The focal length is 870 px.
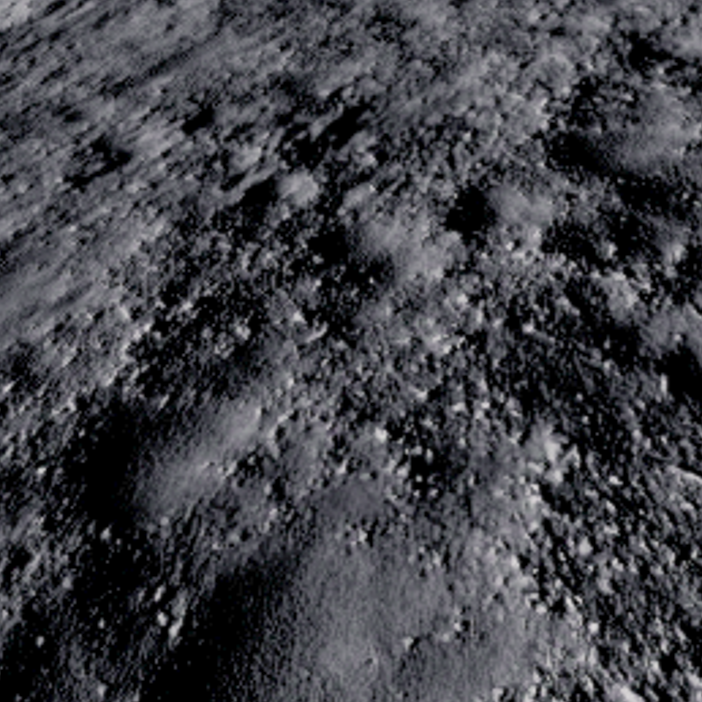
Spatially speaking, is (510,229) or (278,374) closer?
(278,374)

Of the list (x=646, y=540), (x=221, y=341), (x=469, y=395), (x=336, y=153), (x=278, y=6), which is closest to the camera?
(x=646, y=540)

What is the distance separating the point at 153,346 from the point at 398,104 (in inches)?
154

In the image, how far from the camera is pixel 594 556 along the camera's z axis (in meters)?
3.81

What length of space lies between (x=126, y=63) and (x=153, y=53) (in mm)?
426

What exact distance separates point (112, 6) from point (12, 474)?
12.3 m

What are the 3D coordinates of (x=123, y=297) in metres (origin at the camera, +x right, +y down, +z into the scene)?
(-1.61, -0.43, 6.36)

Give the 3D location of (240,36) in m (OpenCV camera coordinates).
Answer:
(-1.55, -4.41, 11.59)

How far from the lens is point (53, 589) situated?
4.30 metres

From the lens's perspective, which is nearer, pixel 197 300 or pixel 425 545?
pixel 425 545

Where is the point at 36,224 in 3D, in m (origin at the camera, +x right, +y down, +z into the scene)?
(-2.77, -1.17, 7.77)

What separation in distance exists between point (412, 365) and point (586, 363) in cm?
97

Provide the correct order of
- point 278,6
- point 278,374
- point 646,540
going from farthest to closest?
1. point 278,6
2. point 278,374
3. point 646,540

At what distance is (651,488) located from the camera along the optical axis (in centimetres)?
402

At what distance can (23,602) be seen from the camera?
4.27 meters

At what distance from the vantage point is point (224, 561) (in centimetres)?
421

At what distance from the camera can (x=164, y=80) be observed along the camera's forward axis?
1069cm

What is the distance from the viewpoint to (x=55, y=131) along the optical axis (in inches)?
390

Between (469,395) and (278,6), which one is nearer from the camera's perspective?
(469,395)

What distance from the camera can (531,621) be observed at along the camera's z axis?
3641 mm

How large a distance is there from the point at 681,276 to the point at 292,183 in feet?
11.5

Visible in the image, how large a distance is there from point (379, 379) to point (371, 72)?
5366mm

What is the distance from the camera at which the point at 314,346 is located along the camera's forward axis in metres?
5.40
